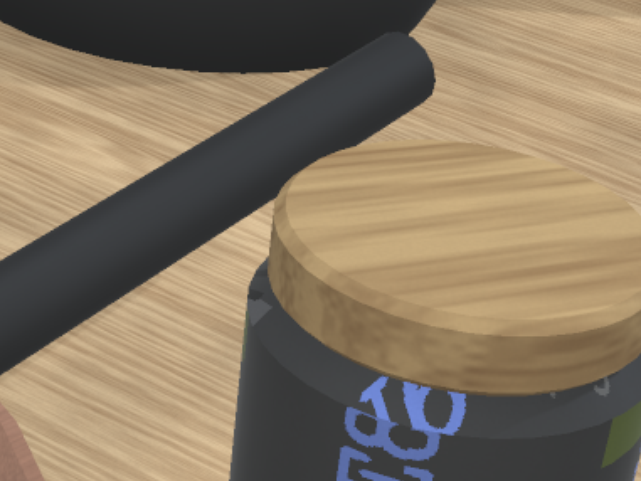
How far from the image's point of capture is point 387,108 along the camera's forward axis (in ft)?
1.433

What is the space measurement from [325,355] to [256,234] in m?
0.224

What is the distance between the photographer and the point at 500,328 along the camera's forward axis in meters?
0.260

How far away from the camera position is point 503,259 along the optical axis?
0.278m

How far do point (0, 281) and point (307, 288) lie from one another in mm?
112

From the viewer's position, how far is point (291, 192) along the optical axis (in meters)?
0.292

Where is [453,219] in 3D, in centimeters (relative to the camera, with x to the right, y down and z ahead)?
(2.4, -0.4, 29.0)

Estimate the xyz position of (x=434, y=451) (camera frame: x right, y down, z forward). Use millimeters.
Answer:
(19, 35, 267)

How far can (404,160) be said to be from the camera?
30.9 centimetres

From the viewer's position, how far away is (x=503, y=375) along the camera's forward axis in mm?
263

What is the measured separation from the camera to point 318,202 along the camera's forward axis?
29.0cm

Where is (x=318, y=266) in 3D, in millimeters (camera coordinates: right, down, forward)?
(0, 4, 271)

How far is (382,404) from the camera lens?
0.879 feet

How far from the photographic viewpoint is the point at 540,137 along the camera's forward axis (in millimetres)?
586
